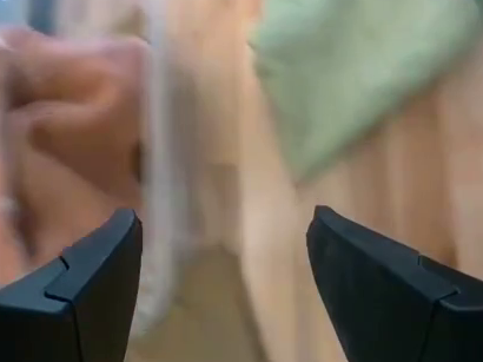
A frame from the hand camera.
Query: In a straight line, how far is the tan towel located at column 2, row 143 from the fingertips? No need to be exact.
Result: around 0.17 m
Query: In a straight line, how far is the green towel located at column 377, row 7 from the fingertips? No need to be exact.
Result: around 0.30 m
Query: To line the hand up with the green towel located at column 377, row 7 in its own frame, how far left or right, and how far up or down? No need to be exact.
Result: right by 0.15 m, up by 0.07 m
